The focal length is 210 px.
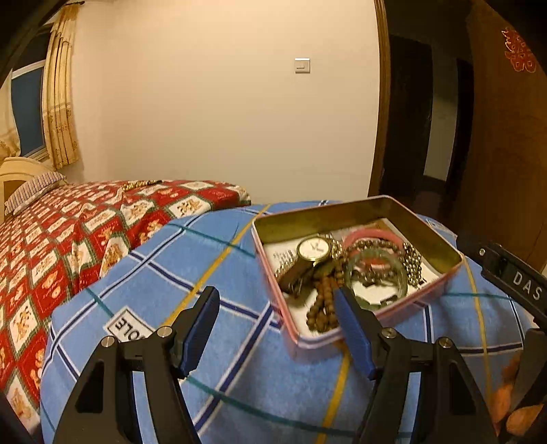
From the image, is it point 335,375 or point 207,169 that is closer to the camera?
point 335,375

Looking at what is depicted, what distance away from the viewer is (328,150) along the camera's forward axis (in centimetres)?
117.3

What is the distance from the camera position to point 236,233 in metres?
0.279

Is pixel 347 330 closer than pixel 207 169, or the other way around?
pixel 347 330

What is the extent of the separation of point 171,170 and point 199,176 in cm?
29.7

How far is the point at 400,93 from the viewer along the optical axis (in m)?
1.856

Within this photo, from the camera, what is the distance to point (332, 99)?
992 mm

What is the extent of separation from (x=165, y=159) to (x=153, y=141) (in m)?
0.207

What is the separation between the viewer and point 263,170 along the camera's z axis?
1.356m

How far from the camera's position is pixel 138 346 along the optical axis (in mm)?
65

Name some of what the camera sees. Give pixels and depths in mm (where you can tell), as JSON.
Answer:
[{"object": "green bangle", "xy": [377, 269]}, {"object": "pink bangle", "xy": [371, 235]}, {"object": "gold bead chain", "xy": [412, 263]}, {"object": "red patterned bedspread", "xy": [61, 246]}, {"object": "pink tin box", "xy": [383, 316]}, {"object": "gold watch", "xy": [312, 249], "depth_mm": 212}]

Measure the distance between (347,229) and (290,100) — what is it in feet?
3.619

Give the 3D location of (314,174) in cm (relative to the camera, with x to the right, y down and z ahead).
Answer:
(24.6, -38.9, 127.9)

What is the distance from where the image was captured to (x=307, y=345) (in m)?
0.122

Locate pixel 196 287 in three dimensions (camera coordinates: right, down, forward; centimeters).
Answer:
(-8.4, 5.5, 20.7)

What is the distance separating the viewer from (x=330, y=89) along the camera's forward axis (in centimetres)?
95.9

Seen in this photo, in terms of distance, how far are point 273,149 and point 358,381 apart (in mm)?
1311

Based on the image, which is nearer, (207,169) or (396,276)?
(396,276)
